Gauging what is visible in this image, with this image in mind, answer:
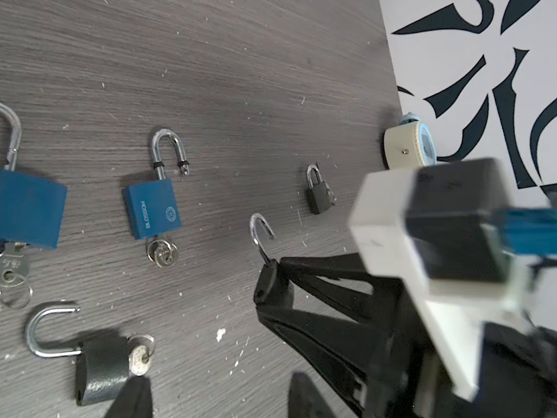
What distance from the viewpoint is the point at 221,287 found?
0.30 m

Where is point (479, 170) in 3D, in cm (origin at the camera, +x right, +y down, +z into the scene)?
(6.4, -1.2, 13.4)

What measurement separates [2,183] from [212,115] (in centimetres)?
18.5

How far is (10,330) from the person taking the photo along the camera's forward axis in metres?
0.18

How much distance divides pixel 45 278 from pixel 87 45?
0.15m

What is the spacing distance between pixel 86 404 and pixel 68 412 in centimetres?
1.2

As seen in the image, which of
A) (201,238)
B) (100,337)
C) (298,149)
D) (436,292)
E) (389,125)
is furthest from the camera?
(389,125)

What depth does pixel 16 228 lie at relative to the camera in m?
0.17

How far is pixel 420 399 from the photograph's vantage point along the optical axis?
0.17 meters

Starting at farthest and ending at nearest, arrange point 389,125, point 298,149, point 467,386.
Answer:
1. point 389,125
2. point 298,149
3. point 467,386

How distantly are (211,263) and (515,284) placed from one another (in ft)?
0.68

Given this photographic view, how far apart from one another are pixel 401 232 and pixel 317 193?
0.938 feet

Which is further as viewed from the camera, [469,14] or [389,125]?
[469,14]

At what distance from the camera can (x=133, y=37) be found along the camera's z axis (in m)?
0.26

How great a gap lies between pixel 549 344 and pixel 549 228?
3.48 inches

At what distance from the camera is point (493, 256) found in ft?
0.42

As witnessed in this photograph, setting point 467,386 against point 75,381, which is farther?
point 75,381

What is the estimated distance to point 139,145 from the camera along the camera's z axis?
25.5 cm

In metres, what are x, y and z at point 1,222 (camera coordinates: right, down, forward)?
(-0.145, 0.007, 0.168)

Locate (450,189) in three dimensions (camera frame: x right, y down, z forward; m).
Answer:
(0.056, -0.007, 0.135)

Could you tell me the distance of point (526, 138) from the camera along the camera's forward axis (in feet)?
2.21

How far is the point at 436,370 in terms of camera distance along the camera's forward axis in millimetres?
178

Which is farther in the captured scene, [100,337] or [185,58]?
[185,58]
